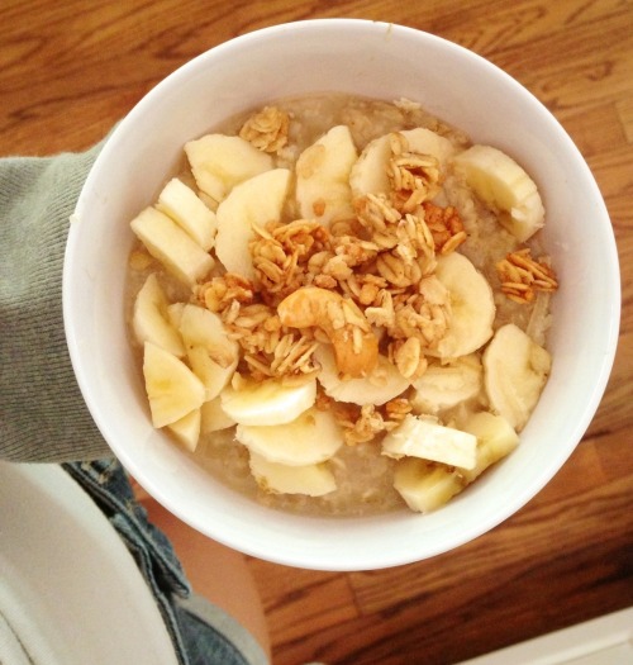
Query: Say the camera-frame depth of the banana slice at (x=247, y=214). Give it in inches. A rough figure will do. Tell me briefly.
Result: 15 inches, roughly.
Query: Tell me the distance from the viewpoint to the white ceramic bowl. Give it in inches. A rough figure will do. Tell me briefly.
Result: Around 15 inches.
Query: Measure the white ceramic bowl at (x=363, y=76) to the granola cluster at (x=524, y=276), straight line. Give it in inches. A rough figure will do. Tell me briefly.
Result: That's roughly 3 inches.
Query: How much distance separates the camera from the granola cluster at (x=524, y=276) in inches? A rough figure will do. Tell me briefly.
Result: It's 15 inches away.
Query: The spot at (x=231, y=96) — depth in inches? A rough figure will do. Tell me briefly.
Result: It's 15 inches away.
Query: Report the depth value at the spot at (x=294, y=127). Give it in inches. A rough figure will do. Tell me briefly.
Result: Depth: 15 inches.
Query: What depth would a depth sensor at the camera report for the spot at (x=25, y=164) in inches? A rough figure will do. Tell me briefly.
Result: The depth is 17 inches.
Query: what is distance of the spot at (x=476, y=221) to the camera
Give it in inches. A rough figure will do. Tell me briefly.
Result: It's 15 inches away.
